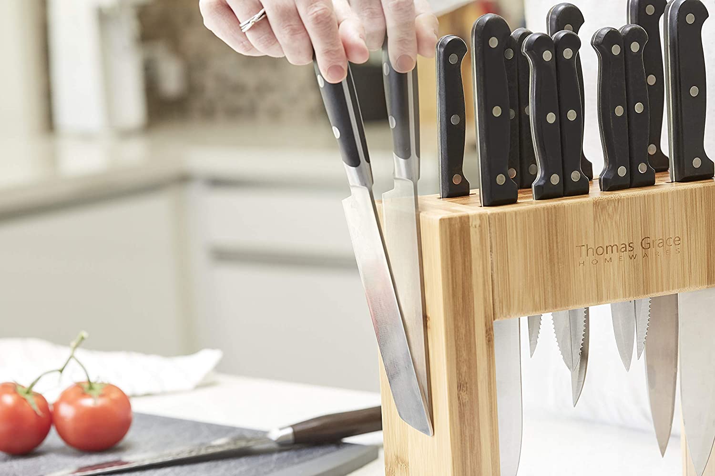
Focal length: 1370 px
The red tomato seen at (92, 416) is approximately 5.9 centimetres in width.
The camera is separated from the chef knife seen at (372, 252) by 83.7 centimetres.
